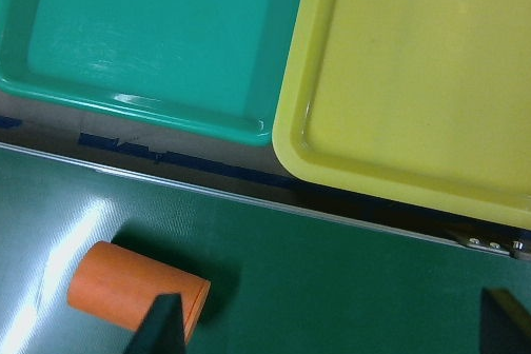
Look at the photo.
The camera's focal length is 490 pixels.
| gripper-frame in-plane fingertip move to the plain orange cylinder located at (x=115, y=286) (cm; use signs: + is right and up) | [-12.6, -6.3] |
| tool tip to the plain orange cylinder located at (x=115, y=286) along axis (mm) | 150 |
